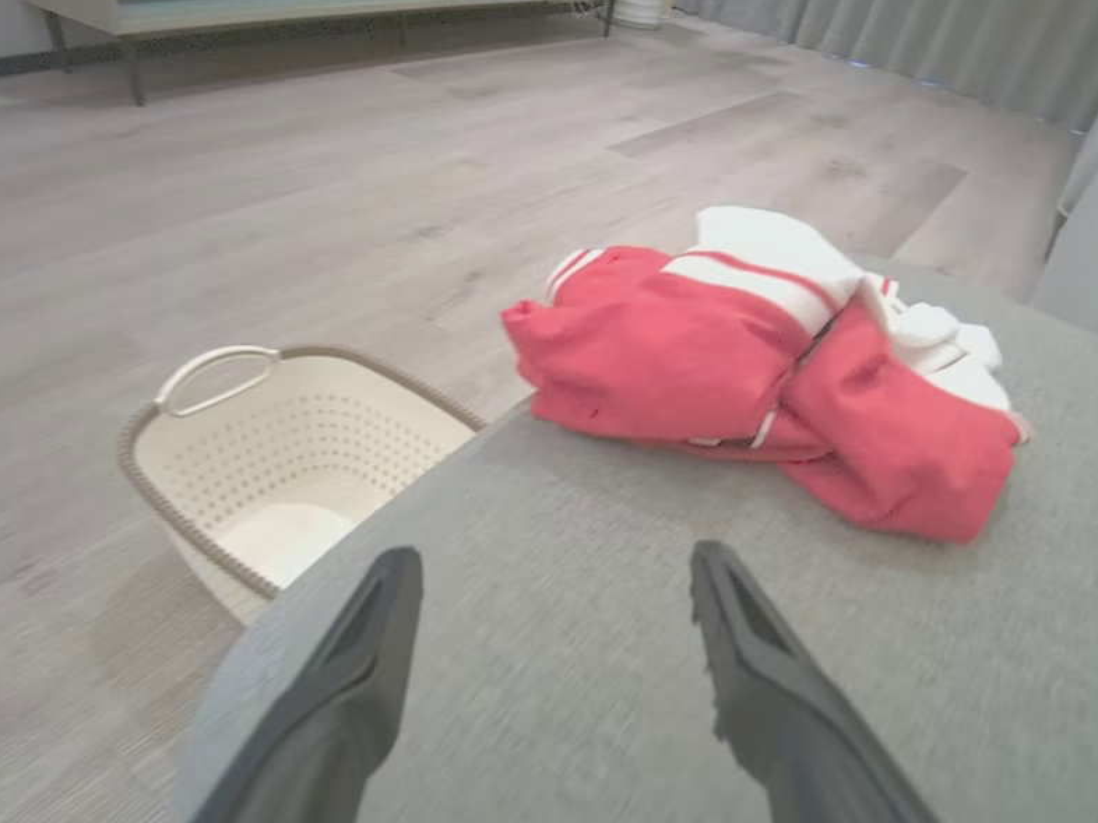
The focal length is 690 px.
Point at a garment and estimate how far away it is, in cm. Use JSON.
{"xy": [704, 352], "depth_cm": 22.5}
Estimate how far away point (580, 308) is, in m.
0.26
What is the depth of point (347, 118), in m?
1.59
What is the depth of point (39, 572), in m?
0.60
